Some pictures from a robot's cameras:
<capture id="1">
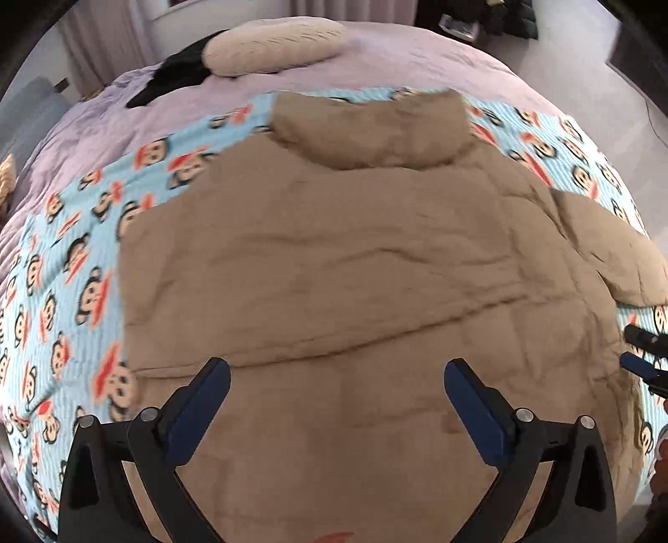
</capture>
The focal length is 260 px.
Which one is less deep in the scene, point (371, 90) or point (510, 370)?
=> Point (510, 370).
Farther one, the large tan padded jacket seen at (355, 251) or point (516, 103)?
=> Point (516, 103).
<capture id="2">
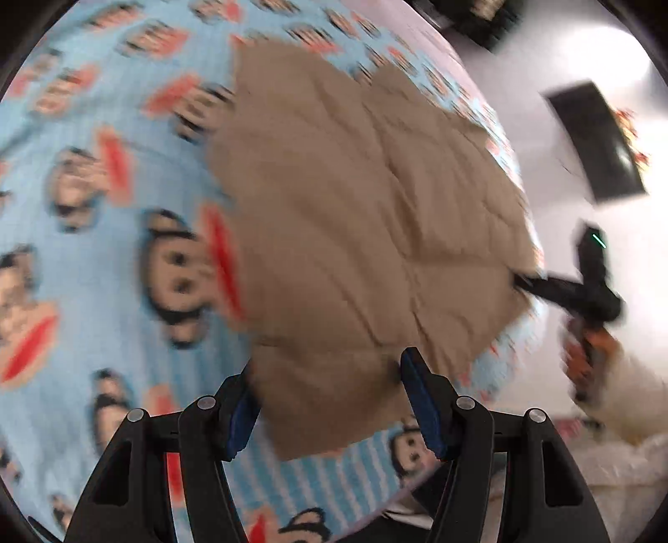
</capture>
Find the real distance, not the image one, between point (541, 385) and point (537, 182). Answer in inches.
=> 46.7 inches.
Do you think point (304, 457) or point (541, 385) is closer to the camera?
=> Point (304, 457).
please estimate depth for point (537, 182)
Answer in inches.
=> 43.0 inches.
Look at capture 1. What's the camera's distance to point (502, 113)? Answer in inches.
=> 13.8 inches.
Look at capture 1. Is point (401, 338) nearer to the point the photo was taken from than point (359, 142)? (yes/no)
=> Yes.
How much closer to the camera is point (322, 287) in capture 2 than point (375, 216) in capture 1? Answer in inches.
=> 1.8 inches.
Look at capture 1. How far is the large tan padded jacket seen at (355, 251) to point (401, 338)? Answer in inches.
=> 2.8 inches.
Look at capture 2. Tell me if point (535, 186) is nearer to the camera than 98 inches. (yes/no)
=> Yes.
